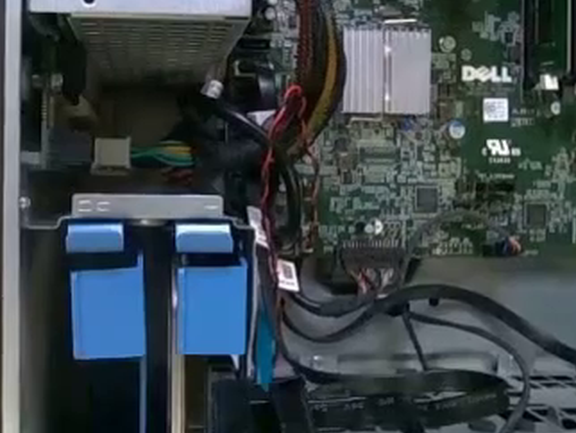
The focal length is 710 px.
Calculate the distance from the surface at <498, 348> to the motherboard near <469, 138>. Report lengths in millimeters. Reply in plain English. Looks like 111 millimetres.
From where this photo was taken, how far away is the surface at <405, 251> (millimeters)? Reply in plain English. Its depth is about 361 millimetres.
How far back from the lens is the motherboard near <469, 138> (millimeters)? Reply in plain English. Around 370 millimetres.
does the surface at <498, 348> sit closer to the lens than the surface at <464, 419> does No.
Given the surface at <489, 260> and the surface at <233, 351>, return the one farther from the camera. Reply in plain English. Probably the surface at <489, 260>.
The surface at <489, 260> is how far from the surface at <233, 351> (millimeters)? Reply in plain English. Roughly 215 millimetres.
